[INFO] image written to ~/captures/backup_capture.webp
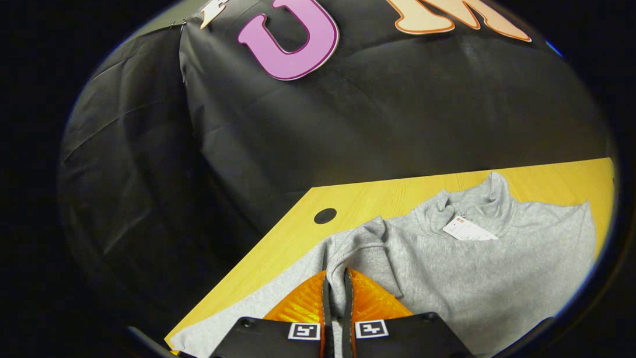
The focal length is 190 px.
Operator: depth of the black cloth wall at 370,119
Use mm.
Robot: 373 mm
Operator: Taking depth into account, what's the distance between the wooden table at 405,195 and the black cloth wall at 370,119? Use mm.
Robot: 199 mm
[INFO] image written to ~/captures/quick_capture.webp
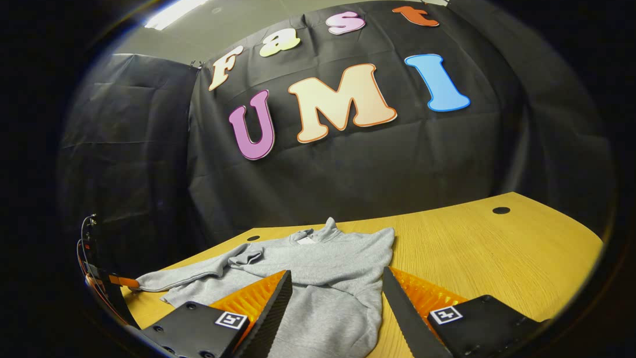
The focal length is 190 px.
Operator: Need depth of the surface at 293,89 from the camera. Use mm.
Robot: 704 mm
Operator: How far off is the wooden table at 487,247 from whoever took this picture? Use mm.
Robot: 221 mm
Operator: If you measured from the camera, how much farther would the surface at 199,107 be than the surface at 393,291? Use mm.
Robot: 812 mm
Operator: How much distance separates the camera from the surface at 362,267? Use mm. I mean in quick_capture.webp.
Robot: 291 mm
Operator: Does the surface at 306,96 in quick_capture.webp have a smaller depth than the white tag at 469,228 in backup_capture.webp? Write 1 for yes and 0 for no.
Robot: 0
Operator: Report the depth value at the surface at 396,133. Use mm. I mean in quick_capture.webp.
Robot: 574 mm
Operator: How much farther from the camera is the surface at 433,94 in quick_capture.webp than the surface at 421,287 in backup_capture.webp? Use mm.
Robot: 359 mm
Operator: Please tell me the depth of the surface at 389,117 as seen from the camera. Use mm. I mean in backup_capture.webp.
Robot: 350 mm
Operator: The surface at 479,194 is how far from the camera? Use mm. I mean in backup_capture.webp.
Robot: 235 mm
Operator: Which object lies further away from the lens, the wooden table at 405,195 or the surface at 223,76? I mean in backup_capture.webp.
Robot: The surface at 223,76
